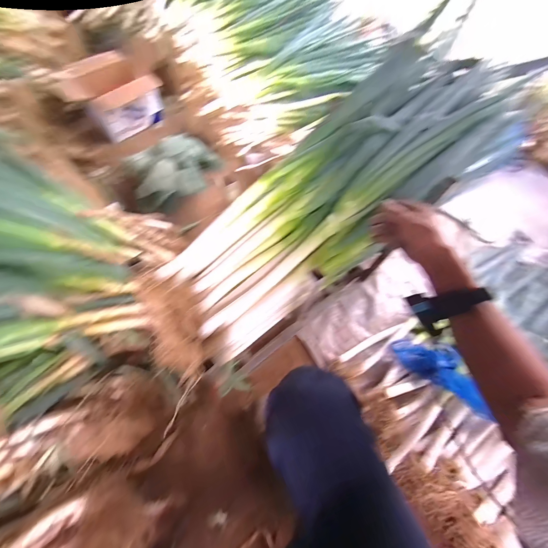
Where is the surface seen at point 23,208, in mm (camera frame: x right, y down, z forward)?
(-565, -148, 577)

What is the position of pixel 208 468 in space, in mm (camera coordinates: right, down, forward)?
(-170, 502, 661)

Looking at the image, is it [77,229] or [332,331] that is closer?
[77,229]

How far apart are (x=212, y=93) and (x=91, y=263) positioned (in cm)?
97.6

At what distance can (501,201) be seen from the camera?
1.218 metres

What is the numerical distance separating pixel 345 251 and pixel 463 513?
2.242 feet

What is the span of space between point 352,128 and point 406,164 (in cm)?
13.8

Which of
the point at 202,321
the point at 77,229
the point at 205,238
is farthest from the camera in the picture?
the point at 77,229

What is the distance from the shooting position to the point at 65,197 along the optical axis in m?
0.687

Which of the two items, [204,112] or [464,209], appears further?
[464,209]

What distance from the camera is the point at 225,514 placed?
0.623m

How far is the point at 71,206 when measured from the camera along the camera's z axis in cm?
68.3

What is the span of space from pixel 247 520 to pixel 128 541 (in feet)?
0.861

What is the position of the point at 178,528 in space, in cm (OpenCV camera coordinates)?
(-22.5, 59.8, 60.1)

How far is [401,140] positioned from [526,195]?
103.0cm

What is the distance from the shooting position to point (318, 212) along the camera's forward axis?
0.567 m

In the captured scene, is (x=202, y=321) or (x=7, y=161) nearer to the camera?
(x=202, y=321)

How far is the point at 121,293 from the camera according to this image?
27.17 inches

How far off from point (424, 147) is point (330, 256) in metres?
0.304

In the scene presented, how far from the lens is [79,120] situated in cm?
113.6

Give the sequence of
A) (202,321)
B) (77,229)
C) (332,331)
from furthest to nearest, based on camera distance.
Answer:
(332,331) > (77,229) > (202,321)

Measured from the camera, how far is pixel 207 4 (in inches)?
52.05

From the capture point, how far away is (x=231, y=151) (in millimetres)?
1209
